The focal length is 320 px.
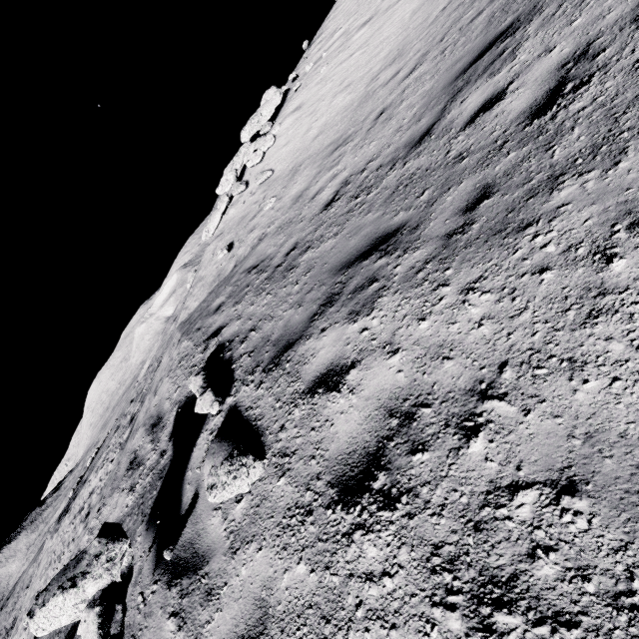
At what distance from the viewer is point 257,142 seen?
49.1 feet

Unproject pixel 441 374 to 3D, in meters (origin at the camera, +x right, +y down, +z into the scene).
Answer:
(0.88, 0.40, 2.30)

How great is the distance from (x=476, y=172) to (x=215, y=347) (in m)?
5.08

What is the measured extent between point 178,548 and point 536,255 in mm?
4386

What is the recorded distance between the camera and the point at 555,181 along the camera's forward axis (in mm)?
2561

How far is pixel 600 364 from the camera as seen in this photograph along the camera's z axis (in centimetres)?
166

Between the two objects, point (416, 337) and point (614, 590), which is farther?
point (416, 337)

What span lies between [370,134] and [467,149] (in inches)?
159

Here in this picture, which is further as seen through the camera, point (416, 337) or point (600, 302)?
point (416, 337)

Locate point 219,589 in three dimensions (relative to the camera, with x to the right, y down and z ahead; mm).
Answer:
(-847, 2280, 2697)

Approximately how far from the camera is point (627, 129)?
2361 millimetres

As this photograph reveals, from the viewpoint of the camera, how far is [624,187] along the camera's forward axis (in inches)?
81.7

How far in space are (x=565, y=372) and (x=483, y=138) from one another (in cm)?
332

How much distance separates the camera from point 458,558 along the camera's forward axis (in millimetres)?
1655

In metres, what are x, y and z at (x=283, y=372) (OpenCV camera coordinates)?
(-0.45, 0.65, 3.91)

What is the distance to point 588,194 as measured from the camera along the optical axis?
225 cm

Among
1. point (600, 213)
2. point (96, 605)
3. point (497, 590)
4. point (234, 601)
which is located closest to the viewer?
point (497, 590)

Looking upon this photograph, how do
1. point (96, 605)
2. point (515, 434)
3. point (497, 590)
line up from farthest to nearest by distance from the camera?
point (96, 605) → point (515, 434) → point (497, 590)

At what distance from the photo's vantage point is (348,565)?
2.04 metres

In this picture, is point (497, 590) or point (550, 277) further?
point (550, 277)

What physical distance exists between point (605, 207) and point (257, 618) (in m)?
3.70

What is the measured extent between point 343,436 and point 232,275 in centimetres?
750

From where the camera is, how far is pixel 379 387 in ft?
8.73
